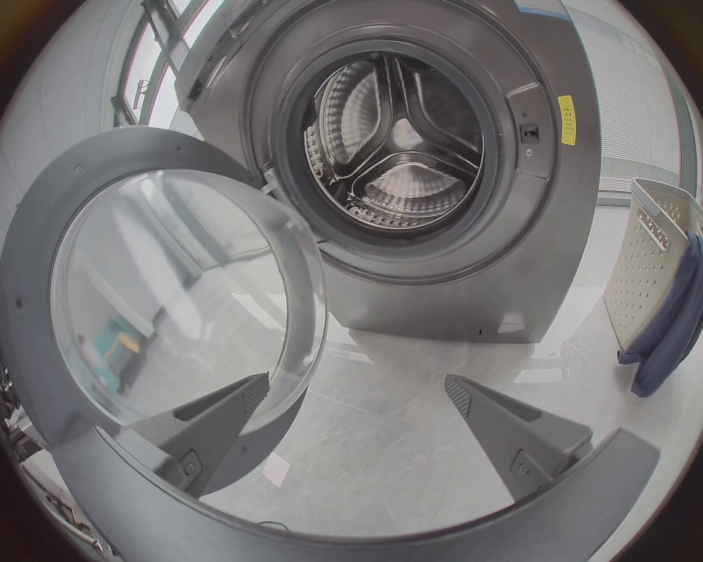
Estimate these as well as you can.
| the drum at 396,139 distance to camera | 412mm |
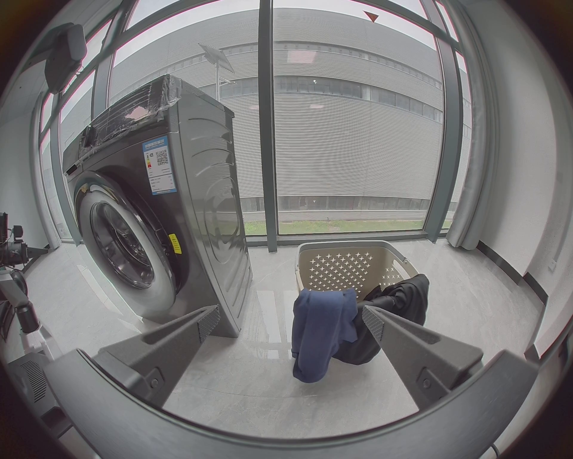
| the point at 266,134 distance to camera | 760mm |
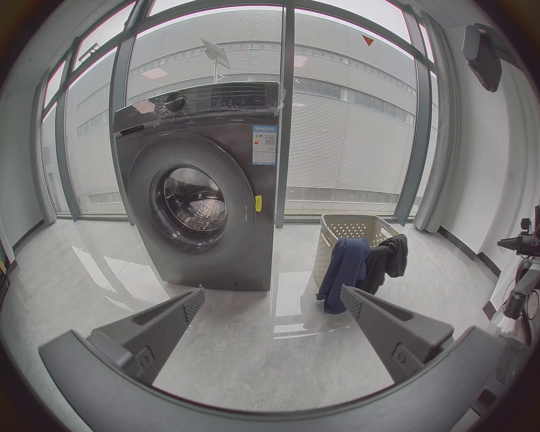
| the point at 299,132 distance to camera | 1065mm |
